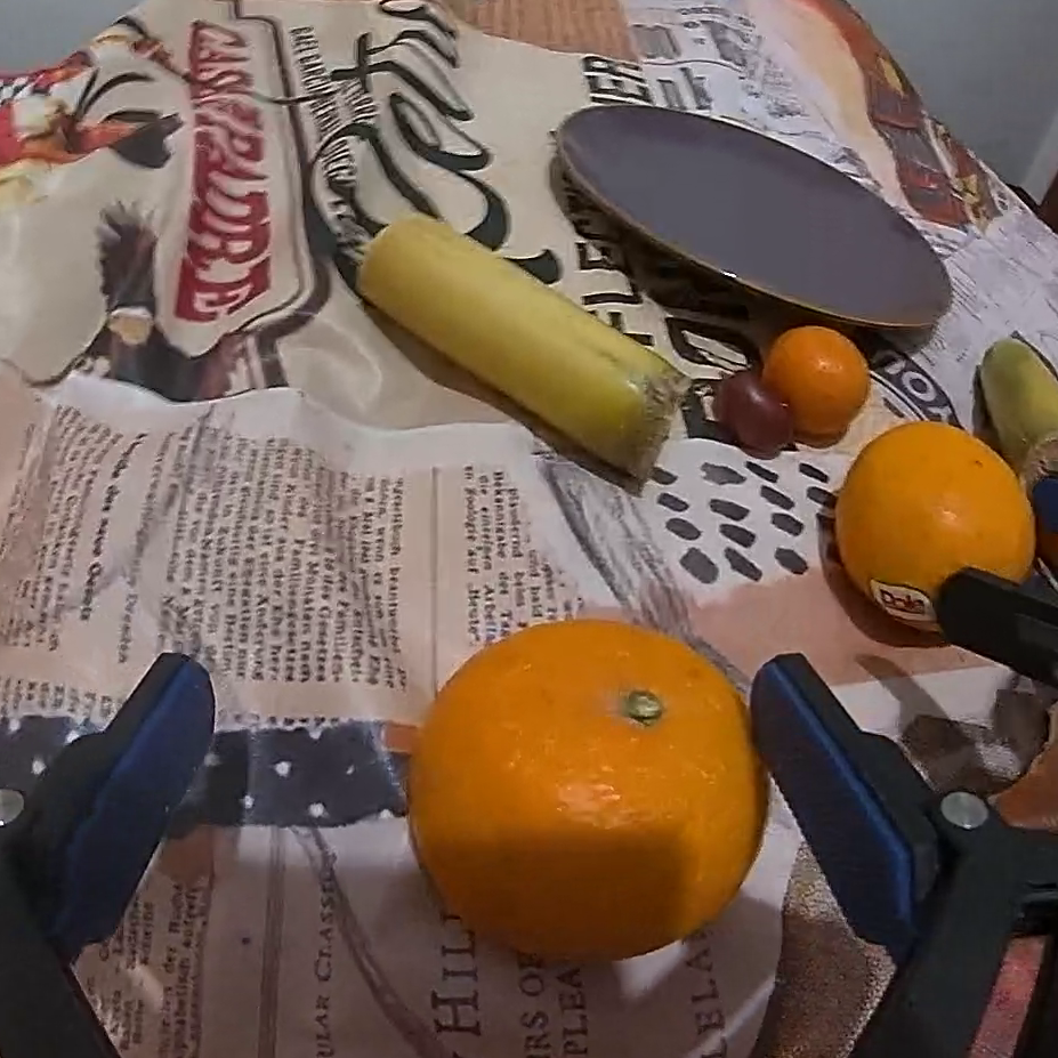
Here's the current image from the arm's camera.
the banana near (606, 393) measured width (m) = 0.03
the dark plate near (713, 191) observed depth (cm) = 31
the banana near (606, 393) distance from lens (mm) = 183
